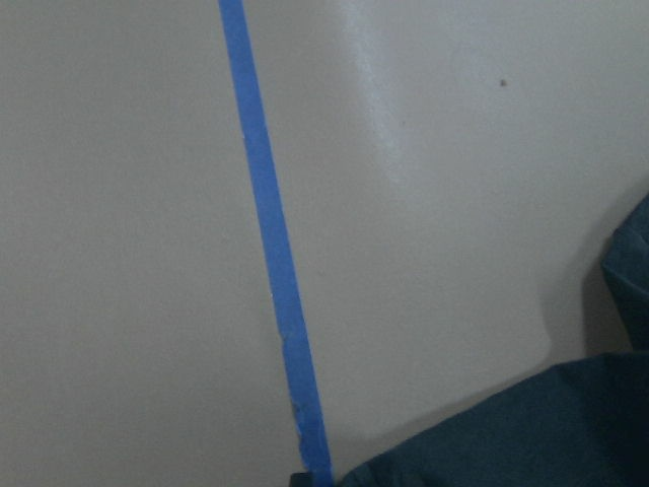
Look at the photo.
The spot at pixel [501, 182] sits 20.8 centimeters from the camera.
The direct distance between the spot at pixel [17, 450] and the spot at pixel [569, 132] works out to 25.4 centimeters.
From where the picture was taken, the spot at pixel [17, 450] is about 14.5 centimeters away.
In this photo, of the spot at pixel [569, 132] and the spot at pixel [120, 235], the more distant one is the spot at pixel [569, 132].
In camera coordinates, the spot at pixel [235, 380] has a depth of 16.3 centimeters.
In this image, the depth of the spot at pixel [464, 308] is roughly 18.9 centimeters.
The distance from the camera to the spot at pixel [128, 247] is 16.8 centimeters.
